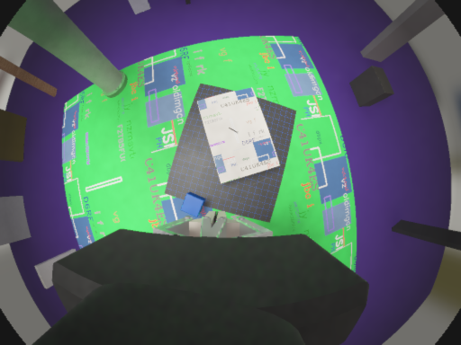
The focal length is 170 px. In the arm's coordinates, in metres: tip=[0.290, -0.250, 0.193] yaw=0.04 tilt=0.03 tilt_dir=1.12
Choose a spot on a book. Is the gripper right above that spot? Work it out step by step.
Book: pixel (242, 145)
Going straight down, the gripper lands at: (221, 196)
Offset right in the image ≈ 0.047 m
Offset up in the image ≈ 0.113 m
Image right, in the arm's axes = (cos(yaw), sin(yaw)) = (cos(0.04), sin(0.04)) = (0.999, 0.040)
Image up, in the arm's axes = (-sin(yaw), cos(yaw)) = (-0.040, 0.999)
Move = offset right × image right + offset up × image up = 0.047 × (0.999, 0.040) + 0.113 × (-0.040, 0.999) = (0.042, 0.115) m
New position = tip + move = (0.290, -0.250) + (0.042, 0.115) = (0.332, -0.135) m
Length of the move = √(0.042² + 0.115²) = 0.122 m
Lined up (within 0.02 m)? 0.122 ≥ 0.02, so no
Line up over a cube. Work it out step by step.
Cube: pixel (193, 204)
Going straight down, the gripper lands at: (221, 196)
Offset right in the image ≈ -0.059 m
Offset up in the image ≈ -0.014 m
Image right, in the arm's axes = (cos(yaw), sin(yaw)) = (cos(0.04), sin(0.04)) = (0.999, 0.040)
Image up, in the arm's axes = (-sin(yaw), cos(yaw)) = (-0.040, 0.999)
Move = offset right × image right + offset up × image up = -0.059 × (0.999, 0.040) + (-0.014) × (-0.040, 0.999) = (-0.058, -0.016) m
New position = tip + move = (0.290, -0.250) + (-0.058, -0.016) = (0.232, -0.266) m
Length of the move = √((-0.058)² + (-0.016)²) = 0.060 m
Lined up before moving (within 0.02 m)? 0.060 ≥ 0.02, so no
